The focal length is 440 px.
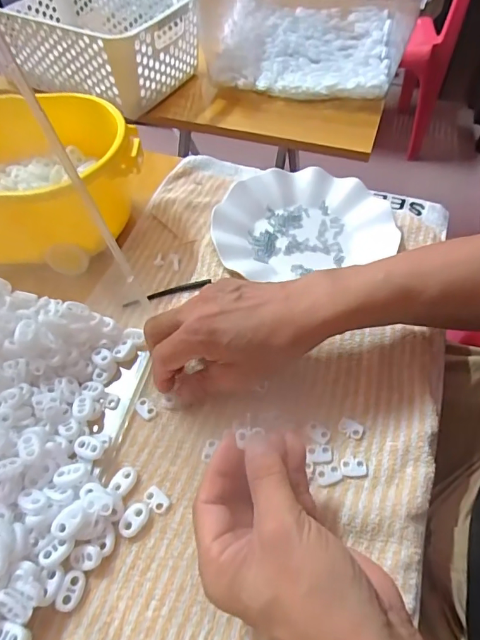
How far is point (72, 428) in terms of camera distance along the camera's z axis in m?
0.323

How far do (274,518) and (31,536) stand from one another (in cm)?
16.2

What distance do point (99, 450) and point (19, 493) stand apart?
2.18 inches

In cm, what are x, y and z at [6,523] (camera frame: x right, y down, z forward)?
(-14.3, 12.5, 26.9)

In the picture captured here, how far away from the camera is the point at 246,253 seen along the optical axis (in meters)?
0.438

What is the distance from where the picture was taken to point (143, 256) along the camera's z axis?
0.443 metres

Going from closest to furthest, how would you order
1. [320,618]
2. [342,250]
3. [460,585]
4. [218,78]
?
[320,618] → [460,585] → [342,250] → [218,78]

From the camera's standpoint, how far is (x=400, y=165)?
140.4 centimetres

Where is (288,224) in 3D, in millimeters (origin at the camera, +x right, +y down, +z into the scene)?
(52, -103, 471)

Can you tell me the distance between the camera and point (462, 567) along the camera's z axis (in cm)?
31.5

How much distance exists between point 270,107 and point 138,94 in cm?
18.8

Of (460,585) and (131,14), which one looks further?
(131,14)

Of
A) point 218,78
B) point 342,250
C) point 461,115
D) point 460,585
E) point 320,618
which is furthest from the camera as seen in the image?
point 461,115

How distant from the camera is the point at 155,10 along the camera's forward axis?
681 millimetres

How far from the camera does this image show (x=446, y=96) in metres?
1.554

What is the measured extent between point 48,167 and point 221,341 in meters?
0.315

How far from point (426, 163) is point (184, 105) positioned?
1.039 meters

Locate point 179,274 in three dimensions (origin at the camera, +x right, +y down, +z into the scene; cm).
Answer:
(-6.0, -4.5, 43.6)

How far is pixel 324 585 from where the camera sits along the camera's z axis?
0.198 meters

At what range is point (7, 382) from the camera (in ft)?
1.064

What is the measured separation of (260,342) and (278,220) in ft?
0.714

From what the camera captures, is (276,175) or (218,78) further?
(218,78)

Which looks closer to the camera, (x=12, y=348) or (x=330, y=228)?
(x=12, y=348)
